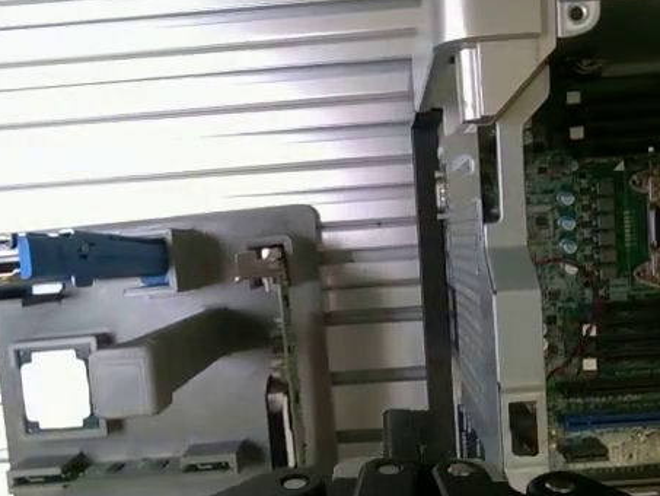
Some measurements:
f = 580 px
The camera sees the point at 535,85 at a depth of 21 centimetres.
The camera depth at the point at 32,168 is 39 centimetres.
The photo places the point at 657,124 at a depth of 33 centimetres.
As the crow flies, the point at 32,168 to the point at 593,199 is 36 centimetres.
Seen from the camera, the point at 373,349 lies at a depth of 37 centimetres.
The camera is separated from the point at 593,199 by 34 centimetres.
